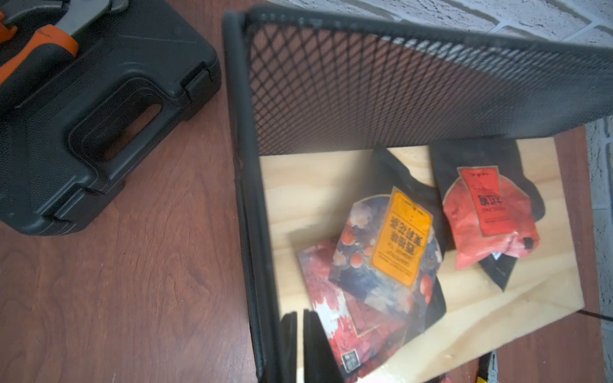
Let me know the depth of the black plastic tool case near (99, 109).
A: 0.439 m B: 0.204 m
B
Let me know the depth of point (437, 143).
A: 0.197 m B: 0.308 m
A
Let me know the depth of the red sachet near (487, 206).
A: 0.195 m B: 0.274 m C: 0.384 m
A
Let me know the depth of point (228, 335).
A: 2.679 m B: 0.583 m C: 1.250 m D: 0.272 m
D
Let me know the depth of point (315, 320).
A: 0.200 m B: 0.084 m C: 0.130 m
B
Let me know the depth of point (320, 370).
A: 0.023 m B: 0.038 m C: 0.062 m
C
Please determine whether point (412, 226) is closer to the camera than point (124, 182).
A: Yes B: No
A
How much distance separates the camera from point (88, 370)?
A: 0.480 m B: 0.234 m C: 0.984 m
B
